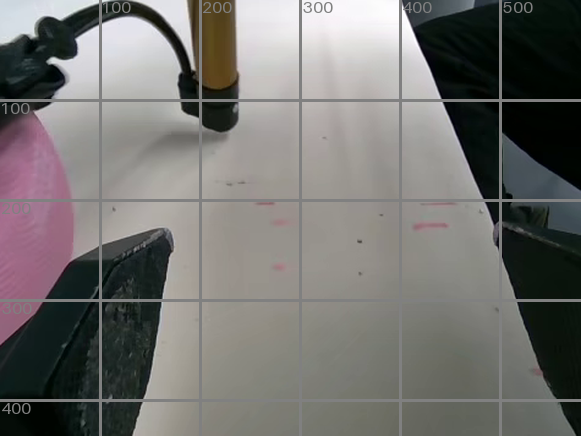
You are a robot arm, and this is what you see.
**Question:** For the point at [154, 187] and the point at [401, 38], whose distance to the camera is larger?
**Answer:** The point at [401, 38].

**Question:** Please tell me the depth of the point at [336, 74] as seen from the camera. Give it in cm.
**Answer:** 42 cm.

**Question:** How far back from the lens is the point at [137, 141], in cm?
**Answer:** 35 cm.

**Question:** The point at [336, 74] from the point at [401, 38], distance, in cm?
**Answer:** 11 cm.

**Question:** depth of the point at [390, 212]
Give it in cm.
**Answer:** 29 cm.

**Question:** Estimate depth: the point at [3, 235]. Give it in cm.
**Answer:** 15 cm.

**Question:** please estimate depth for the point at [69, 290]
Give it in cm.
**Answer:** 7 cm.

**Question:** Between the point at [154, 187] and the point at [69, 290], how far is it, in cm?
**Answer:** 25 cm.

